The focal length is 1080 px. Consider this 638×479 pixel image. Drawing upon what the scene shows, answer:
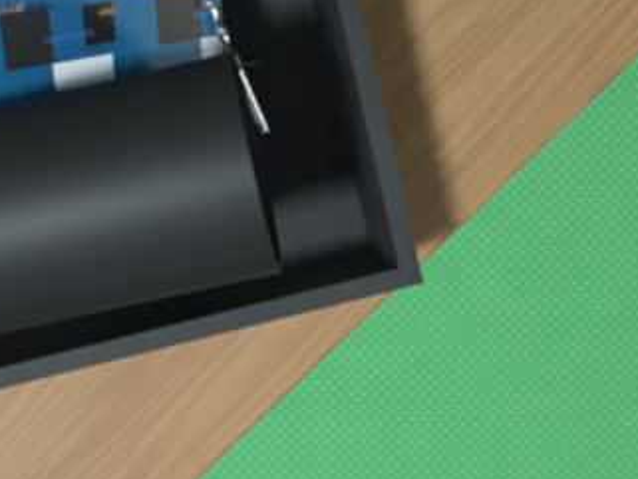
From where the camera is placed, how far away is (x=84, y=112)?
383mm

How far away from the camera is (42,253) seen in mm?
377

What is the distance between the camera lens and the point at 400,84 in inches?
21.45

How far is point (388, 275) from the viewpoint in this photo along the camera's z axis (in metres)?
0.478

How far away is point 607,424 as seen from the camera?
134.3 cm

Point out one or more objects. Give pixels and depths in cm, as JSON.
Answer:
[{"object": "mug", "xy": [106, 195], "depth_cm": 37.3}]

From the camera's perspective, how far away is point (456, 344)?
51.45 inches

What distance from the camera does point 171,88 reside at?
38.4 centimetres

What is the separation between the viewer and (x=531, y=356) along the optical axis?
1.321 metres
